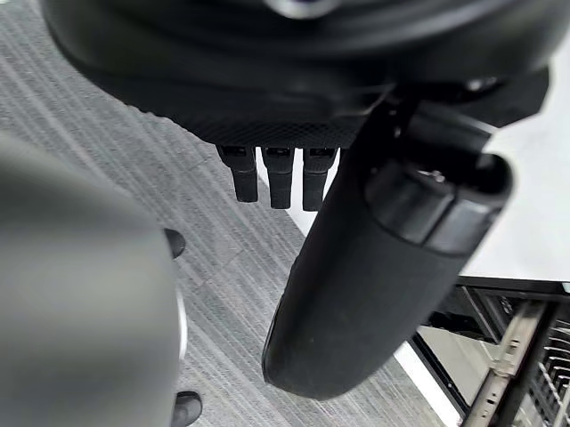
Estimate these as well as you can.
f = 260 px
Q1. What depth does the camera see the point at (334,122) at? Answer in millimeters. Roughly is fine.
A1. 69 millimetres

Q2. Quick one: depth of the point at (286,382)? Answer in millimeters. Roughly is fine.
A2. 67 millimetres

Q3. the camera and the point at (19,39) more than 800 millimetres apart? (Y/N)
A3. N

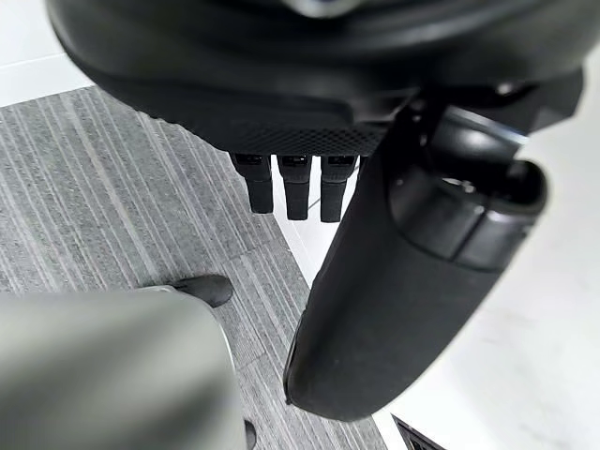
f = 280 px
Q4. What depth does the camera see the point at (57,389) at? Answer in millimeters. Roughly is fine.
A4. 122 millimetres

Q5. Quick one: depth of the point at (582,230)? Answer in millimeters. Roughly is fine.
A5. 160 millimetres

Q6. the camera and the point at (250,379) more than 800 millimetres apart? (Y/N)
A6. N

